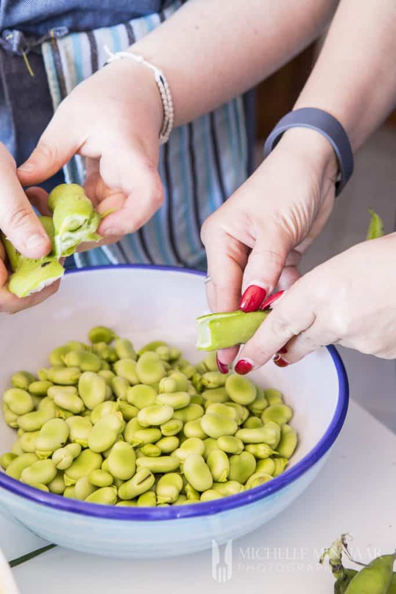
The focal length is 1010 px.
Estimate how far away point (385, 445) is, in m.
0.56
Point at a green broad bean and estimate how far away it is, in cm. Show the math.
Pixel: (261, 435)
Edge pixels: (236, 435), (280, 434)
Span in the image = sqrt((280 - 236)^2 + (435 - 434)^2) = 44 px
Physical span: about 2.3 cm
Depth = focal length * physical span / span in the image = 1010 * 2.3 / 44 = 52.8 cm
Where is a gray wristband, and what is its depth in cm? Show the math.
Pixel: (323, 129)
Edge pixels: (284, 116), (352, 159)
Span in the image = sqrt((352 - 284)^2 + (159 - 116)^2) = 80 px
Physical span: about 4.8 cm
Depth = focal length * physical span / span in the image = 1010 * 4.8 / 80 = 60.6 cm
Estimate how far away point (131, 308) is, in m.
0.63
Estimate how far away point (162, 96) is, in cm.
63.3
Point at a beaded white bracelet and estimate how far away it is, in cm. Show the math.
Pixel: (161, 89)
Edge pixels: (106, 45), (173, 126)
Span in the image = sqrt((173 - 106)^2 + (126 - 45)^2) = 105 px
Physical span: about 6.5 cm
Depth = focal length * physical span / span in the image = 1010 * 6.5 / 105 = 62.5 cm
